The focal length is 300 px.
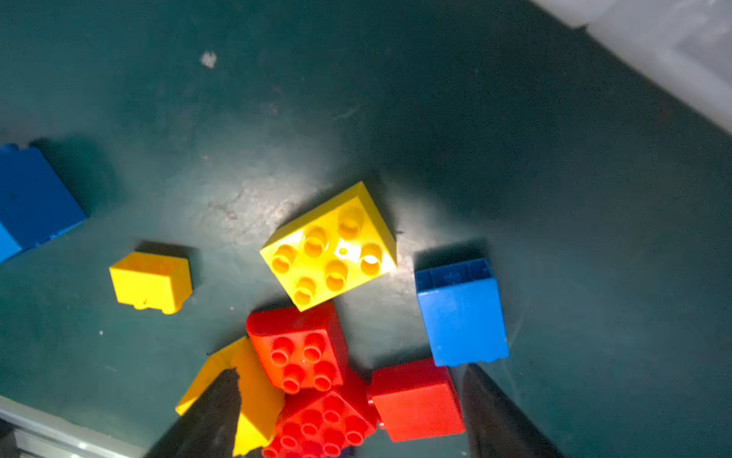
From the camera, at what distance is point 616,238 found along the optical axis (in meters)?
0.135

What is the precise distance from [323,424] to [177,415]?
0.113 m

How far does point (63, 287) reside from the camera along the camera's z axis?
0.534 feet

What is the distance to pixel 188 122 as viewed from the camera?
0.410 ft

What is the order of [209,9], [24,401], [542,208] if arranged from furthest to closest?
[24,401]
[542,208]
[209,9]

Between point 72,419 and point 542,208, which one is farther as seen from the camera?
point 72,419

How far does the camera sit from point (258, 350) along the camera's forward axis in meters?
0.147

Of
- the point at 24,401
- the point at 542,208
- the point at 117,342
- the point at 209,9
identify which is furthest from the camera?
the point at 24,401

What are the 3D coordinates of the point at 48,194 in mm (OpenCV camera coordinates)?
(-150, -15, 129)

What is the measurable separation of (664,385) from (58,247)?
31.9 centimetres

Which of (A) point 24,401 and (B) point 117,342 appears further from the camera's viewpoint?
(A) point 24,401

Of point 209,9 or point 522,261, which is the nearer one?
point 209,9

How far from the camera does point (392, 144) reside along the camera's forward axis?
125 millimetres

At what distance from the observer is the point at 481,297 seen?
13.0cm

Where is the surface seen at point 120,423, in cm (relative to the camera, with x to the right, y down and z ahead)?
(-17.6, 13.0, 20.3)

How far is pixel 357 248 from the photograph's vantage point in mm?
121

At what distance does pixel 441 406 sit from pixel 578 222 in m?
0.100

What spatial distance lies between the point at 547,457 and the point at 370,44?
4.81 inches

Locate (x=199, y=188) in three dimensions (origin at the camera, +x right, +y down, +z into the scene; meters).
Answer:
(-0.079, -0.018, 0.136)

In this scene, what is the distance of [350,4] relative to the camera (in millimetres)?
108

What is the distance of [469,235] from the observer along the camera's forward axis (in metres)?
0.138

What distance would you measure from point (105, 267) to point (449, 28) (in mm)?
199

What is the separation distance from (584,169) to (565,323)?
6.8cm
